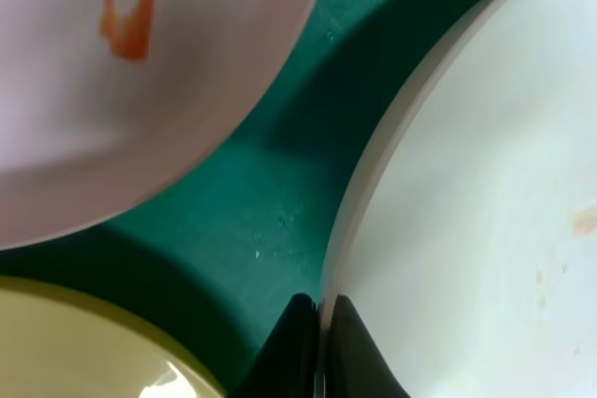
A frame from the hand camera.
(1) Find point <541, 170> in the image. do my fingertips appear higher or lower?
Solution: Lower.
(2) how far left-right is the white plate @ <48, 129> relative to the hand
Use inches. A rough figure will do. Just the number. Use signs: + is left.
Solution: 3
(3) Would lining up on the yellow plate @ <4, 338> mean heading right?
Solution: Nope.
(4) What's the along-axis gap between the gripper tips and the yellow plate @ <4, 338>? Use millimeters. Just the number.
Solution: 22
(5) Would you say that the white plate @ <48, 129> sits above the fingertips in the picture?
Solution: Yep.
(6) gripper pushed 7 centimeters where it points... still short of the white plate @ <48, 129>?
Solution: Nope.
